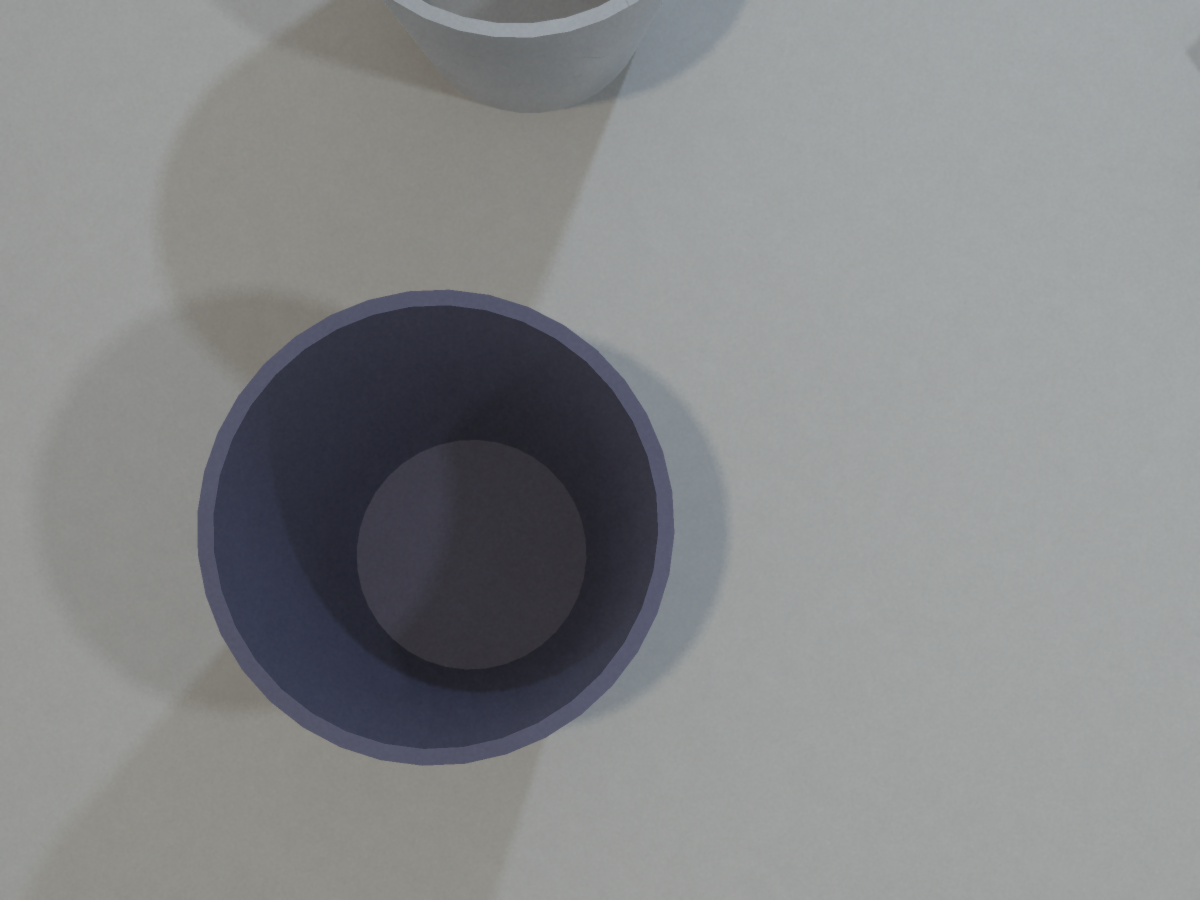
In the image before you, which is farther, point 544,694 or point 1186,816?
point 1186,816

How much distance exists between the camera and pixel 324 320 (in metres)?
0.294

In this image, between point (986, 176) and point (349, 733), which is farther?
point (986, 176)

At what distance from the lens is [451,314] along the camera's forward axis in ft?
0.983

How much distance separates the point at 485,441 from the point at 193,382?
0.074 meters

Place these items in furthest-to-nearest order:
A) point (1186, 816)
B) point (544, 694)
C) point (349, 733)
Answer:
point (1186, 816) > point (544, 694) > point (349, 733)

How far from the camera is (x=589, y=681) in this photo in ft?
0.948

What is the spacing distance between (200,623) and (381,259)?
0.100m

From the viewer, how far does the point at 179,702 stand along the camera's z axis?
380 millimetres

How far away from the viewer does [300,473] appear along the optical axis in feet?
1.086

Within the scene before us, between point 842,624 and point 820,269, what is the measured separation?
0.089m

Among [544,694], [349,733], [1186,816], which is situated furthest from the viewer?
[1186,816]

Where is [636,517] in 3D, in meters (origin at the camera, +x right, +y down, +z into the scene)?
(0.007, 0.013, 0.312)

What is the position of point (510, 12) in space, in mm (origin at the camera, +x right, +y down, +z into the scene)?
(-23, -111, 398)

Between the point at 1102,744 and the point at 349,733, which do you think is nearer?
the point at 349,733

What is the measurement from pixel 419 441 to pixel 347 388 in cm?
5.5

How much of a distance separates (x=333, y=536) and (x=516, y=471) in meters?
0.049

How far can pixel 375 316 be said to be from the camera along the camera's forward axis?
0.296m

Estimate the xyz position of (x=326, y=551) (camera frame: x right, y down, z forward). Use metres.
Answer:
(-0.062, 0.023, 0.356)

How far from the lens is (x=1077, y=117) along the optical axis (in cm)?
40.0

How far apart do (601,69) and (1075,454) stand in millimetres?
150

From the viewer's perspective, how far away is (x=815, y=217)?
39.6cm

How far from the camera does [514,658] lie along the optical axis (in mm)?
378
